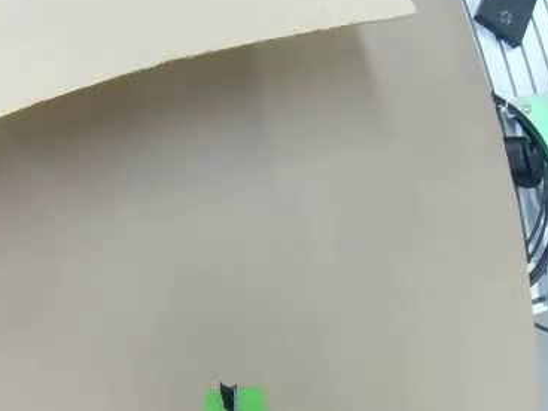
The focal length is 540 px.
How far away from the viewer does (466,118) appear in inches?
15.94

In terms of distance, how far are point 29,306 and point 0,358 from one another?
0.049 metres

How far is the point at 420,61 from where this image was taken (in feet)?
1.319

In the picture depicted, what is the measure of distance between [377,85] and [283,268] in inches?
6.08

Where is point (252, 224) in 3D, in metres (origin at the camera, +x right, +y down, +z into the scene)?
(-0.015, 0.013, 0.382)

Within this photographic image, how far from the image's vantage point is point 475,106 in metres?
0.406

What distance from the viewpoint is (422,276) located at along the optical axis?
0.395 meters

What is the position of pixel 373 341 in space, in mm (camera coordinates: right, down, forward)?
(76, 100, 389)

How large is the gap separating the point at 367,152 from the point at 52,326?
265 millimetres

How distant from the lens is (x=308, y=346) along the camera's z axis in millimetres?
383

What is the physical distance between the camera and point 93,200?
1.215ft

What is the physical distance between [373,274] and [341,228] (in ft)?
0.136

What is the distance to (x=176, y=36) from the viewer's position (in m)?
0.272

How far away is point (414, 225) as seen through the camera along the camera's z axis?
39.6 centimetres

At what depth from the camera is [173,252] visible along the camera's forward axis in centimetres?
37.5

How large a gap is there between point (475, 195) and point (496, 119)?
0.065 meters

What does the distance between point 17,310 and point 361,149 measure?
0.924 ft

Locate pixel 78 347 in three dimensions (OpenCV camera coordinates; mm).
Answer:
(-143, 102, 365)
